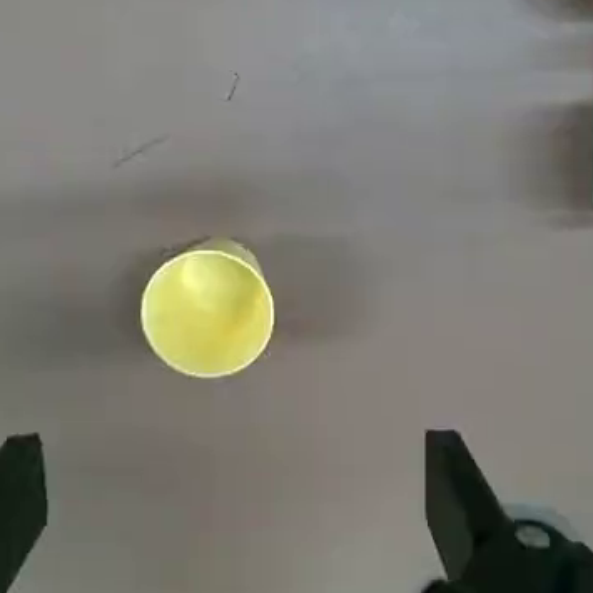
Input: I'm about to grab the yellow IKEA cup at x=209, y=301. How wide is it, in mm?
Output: Maybe 78mm.
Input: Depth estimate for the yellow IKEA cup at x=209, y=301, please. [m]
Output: Depth: 0.415m.
